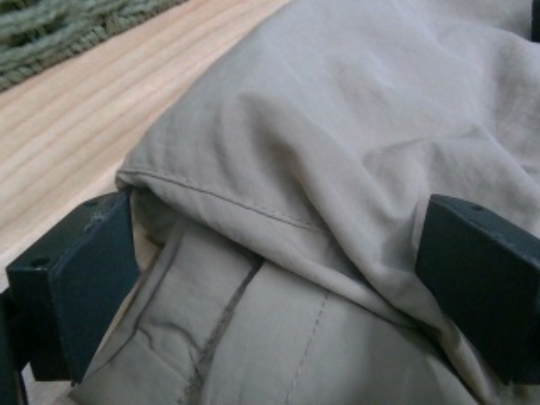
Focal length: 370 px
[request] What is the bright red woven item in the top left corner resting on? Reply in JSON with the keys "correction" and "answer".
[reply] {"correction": "The woven item in the top left corner is green, not bright red.", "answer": "It appears to be on the pale wooden surface."}
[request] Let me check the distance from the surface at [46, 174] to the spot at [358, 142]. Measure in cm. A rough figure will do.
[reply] Somewhere around 10 cm.
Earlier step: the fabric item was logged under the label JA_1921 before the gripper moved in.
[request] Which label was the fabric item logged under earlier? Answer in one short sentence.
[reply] It was logged under the label JA_1921.
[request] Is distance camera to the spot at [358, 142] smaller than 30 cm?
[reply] Yes
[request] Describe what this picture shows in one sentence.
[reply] A gripper's two dark fingers are on either side of a rumpled, stitched piece of grey-beige fabric lying on a pale wooden surface, with something green and woven in the top left corner.
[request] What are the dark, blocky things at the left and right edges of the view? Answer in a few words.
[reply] The gripper's fingers
